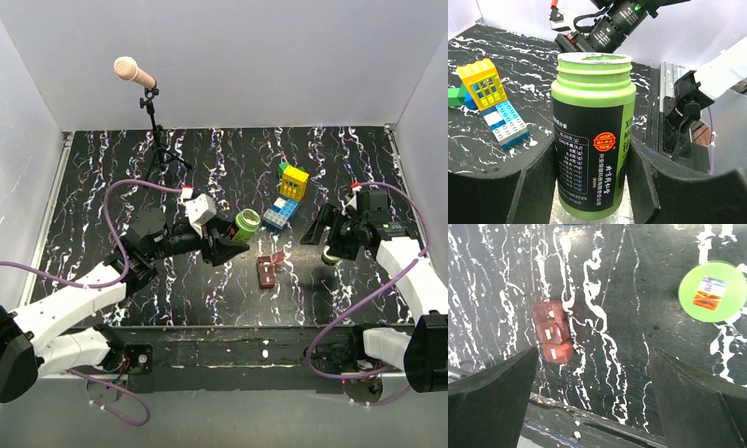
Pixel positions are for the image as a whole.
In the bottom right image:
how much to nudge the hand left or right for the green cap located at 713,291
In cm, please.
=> Right: 10cm.
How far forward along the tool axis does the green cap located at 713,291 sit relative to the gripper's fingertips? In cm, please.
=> 4cm.
